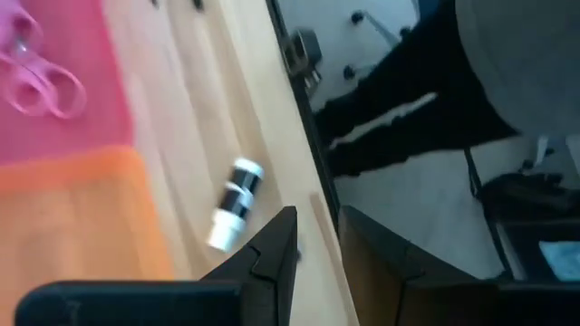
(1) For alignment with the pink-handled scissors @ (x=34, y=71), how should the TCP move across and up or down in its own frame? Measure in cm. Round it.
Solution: left by 25 and up by 5
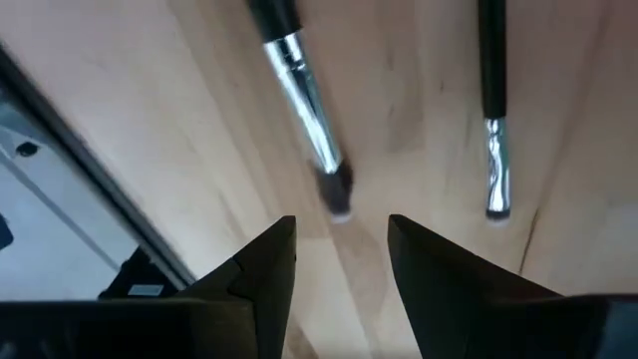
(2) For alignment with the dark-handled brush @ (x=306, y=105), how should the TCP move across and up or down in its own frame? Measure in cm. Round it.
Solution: left by 1 and up by 4
